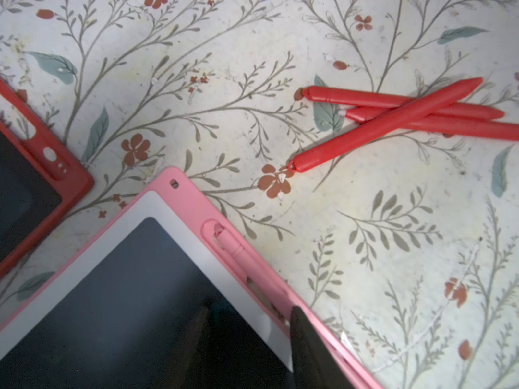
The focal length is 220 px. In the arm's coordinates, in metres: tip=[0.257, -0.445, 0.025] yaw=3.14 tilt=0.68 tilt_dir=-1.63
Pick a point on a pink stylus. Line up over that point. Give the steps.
Pink stylus: at (233, 249)
Where the gripper would land: (247, 314)
Error right in the picture ≈ -0.007 m
Error up in the picture ≈ 0.026 m
Picture right, in the arm's axes = (cos(yaw), sin(yaw)) = (cos(3.14), sin(3.14)) = (-1.000, 0.002)
Picture up, in the arm's axes = (-sin(yaw), cos(yaw)) = (-0.002, -1.000)
Move = error right * picture right + error up * picture up = -0.007 * (-1.000, 0.002) + 0.026 * (-0.002, -1.000) = (0.007, -0.026) m
Target = tip + move = (0.257, -0.445) + (0.007, -0.026) = (0.264, -0.471) m
Distance to move = sqrt(0.007^2 + (-0.026)^2) = 0.027 m
Lined up already (within 0.02 m)? 0.027 >= 0.02, so no
